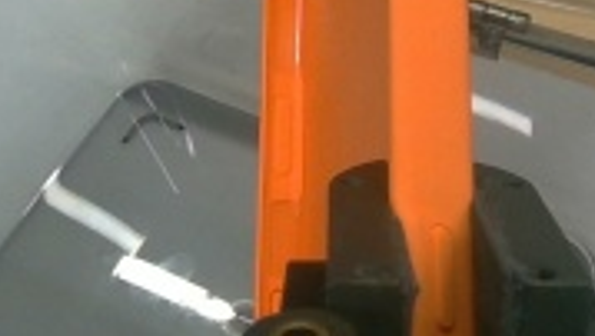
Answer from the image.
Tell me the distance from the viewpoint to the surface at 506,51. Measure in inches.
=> 8.1 inches
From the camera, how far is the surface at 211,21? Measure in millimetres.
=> 356 millimetres
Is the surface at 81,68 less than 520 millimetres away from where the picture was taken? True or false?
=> true
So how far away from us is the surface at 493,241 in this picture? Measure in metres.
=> 0.081 metres
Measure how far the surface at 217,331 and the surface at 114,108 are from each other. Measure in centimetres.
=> 12.2 centimetres
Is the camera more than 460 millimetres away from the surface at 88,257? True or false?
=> false
